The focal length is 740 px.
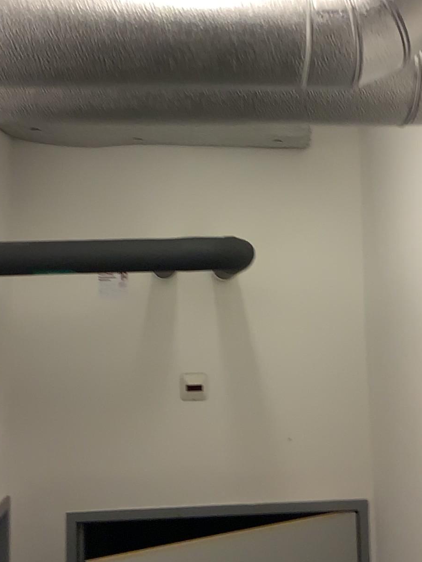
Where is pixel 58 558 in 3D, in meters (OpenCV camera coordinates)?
(-0.49, 0.89, 2.47)

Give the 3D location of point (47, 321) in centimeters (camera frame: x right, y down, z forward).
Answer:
(-53, 13, 246)

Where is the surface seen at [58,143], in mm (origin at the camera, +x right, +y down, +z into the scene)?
(-503, -455, 2442)

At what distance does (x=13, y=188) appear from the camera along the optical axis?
8.04 ft

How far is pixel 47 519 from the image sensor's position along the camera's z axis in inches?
97.0

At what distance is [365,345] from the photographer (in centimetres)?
250

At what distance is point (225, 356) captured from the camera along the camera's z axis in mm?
2528

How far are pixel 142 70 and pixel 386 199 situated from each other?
1.44m

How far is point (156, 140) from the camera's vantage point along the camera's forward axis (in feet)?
8.15

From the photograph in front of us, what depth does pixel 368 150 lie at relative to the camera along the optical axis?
2373 mm

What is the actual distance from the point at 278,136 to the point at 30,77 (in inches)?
64.9

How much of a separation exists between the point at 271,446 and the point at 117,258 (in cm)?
109

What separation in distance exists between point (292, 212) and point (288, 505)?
968 millimetres

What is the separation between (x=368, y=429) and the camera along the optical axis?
2499 millimetres

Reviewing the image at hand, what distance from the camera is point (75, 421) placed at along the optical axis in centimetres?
248

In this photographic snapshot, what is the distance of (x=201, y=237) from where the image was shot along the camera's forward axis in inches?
92.8

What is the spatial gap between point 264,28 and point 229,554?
5.97 ft

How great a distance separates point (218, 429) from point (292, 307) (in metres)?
0.48
